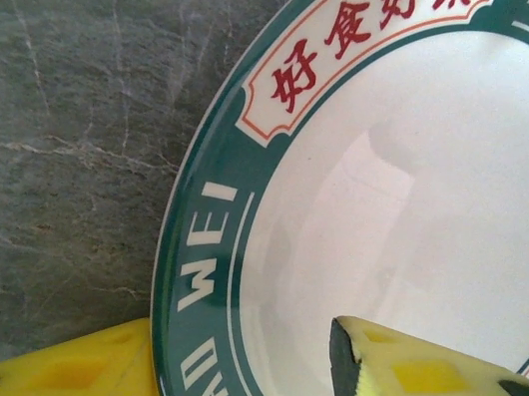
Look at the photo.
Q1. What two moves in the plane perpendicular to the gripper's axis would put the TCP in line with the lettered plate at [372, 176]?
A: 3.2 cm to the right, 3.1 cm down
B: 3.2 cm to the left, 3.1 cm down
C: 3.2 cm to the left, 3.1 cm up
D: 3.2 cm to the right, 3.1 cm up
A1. D

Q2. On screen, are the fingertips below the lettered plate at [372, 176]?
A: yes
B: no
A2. A

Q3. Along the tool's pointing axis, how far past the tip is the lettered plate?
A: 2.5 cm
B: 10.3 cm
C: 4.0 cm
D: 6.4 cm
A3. A

